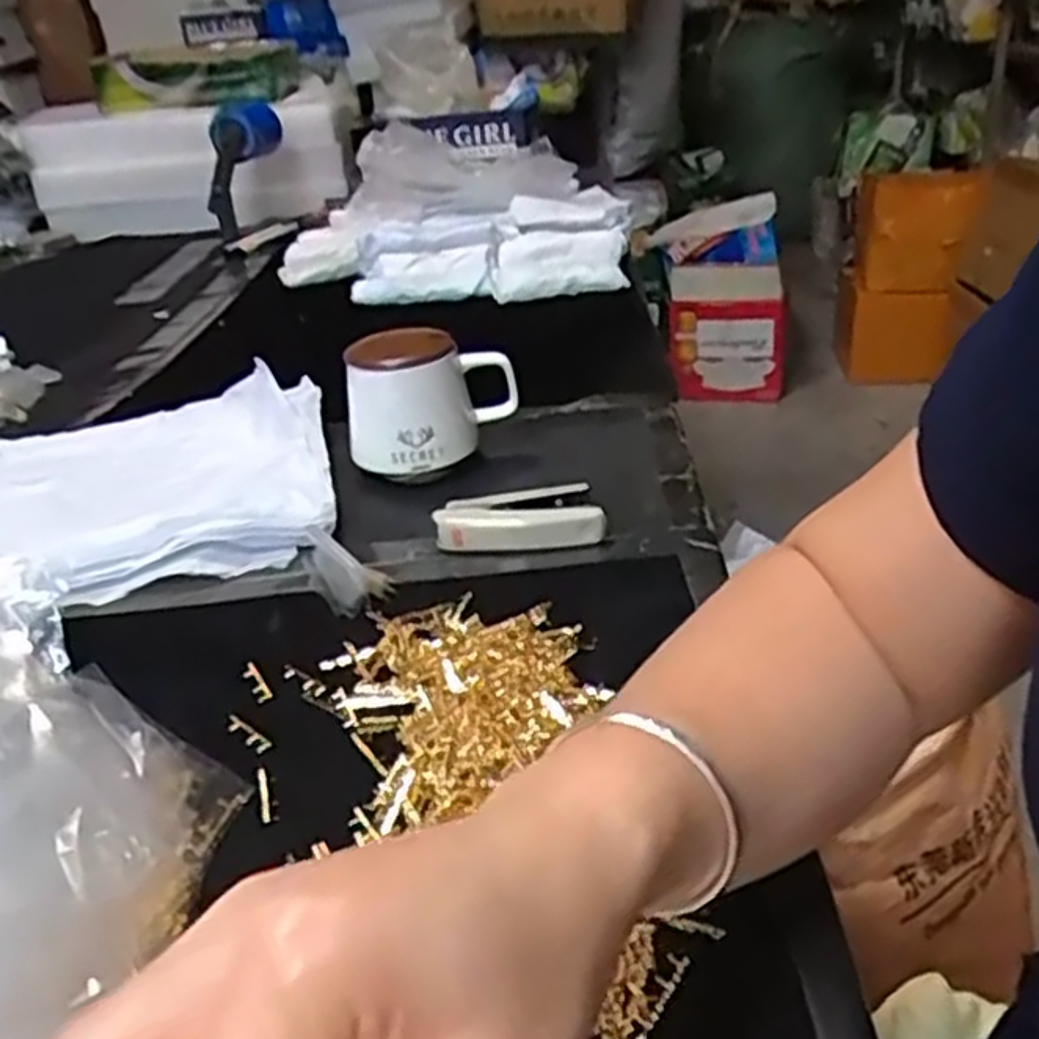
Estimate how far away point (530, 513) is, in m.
0.605
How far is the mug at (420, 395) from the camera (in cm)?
69.9
